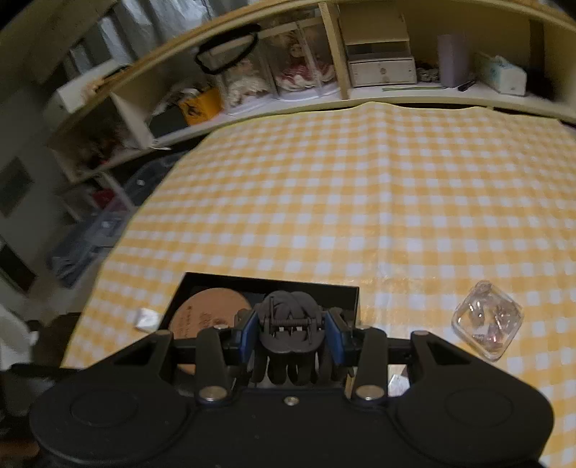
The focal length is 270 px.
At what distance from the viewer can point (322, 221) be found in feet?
1.222

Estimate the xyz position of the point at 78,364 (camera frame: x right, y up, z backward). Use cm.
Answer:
(-35.9, -19.2, -30.9)

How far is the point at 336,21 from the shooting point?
450 mm

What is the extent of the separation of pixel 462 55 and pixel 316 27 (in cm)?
37.4

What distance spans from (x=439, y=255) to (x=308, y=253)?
0.169 metres

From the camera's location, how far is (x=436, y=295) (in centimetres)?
26.8

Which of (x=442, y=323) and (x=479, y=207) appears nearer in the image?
(x=442, y=323)

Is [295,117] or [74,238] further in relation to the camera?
[74,238]

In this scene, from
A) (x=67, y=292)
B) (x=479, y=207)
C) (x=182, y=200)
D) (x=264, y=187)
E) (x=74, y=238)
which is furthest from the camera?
(x=74, y=238)

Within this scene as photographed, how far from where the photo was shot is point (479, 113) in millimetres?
419

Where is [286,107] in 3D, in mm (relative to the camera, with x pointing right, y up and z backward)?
(-17, 359, -607)

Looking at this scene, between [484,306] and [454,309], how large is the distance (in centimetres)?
3.6

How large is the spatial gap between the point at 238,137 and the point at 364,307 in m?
0.498

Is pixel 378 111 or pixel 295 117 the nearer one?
pixel 378 111

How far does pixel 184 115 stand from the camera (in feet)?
2.366

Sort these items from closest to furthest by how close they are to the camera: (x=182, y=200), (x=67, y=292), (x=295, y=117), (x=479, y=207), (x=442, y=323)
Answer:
(x=442, y=323)
(x=479, y=207)
(x=182, y=200)
(x=295, y=117)
(x=67, y=292)

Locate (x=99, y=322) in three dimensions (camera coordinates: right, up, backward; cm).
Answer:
(-32.8, -12.3, -35.5)

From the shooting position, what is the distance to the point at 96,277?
0.821 metres

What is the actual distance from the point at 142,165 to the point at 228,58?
54.3cm

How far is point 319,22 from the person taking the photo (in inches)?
17.76

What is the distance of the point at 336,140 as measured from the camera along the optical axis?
1.578 ft

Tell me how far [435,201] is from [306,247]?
198 millimetres

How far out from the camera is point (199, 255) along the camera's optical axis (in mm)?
394
